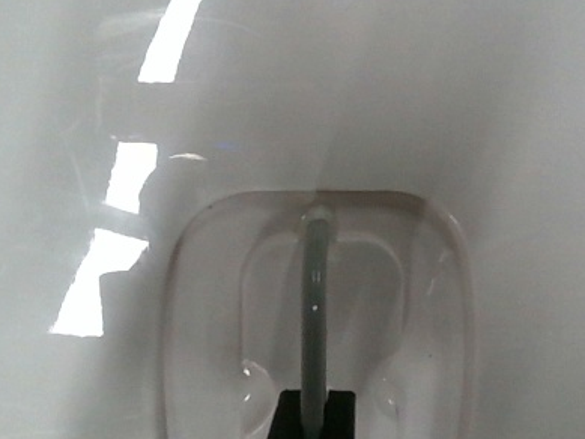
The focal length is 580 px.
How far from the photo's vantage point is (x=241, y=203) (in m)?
0.183

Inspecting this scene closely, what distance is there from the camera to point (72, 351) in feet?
0.611

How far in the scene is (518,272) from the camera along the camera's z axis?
183 millimetres

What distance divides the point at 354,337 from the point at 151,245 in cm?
7.0

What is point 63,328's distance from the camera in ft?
0.607

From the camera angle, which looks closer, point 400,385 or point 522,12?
point 522,12

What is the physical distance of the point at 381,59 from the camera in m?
0.173

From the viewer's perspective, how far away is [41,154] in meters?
0.175

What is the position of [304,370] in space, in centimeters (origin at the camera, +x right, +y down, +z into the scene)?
(0.4, 4.2, 16.4)

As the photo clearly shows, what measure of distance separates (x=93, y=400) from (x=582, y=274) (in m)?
0.161

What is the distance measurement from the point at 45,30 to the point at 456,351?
0.156 meters

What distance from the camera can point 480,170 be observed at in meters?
0.180

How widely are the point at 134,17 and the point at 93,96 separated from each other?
0.084 feet

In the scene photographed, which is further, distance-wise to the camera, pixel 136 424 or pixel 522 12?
pixel 136 424

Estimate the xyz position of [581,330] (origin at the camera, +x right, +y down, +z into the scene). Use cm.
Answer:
(9.5, 3.7, 18.4)

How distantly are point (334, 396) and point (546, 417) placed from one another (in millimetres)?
81

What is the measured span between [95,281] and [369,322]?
8.5cm

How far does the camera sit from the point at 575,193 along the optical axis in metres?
0.178

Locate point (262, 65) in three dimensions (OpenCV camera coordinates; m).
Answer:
(-0.009, -0.046, 0.173)

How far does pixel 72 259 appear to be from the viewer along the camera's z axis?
7.16 inches
